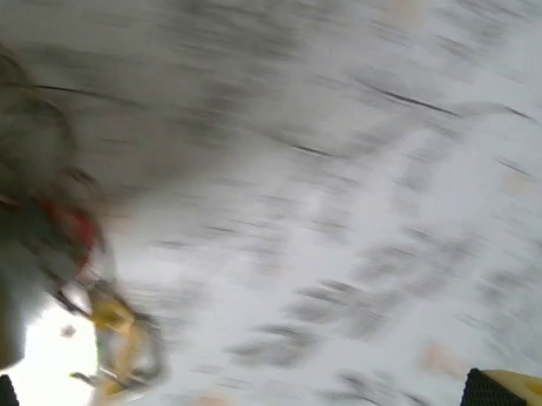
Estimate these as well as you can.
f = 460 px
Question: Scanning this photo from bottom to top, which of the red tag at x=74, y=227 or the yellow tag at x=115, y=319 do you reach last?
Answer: The red tag

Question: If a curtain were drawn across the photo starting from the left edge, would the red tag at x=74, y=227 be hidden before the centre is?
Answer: Yes

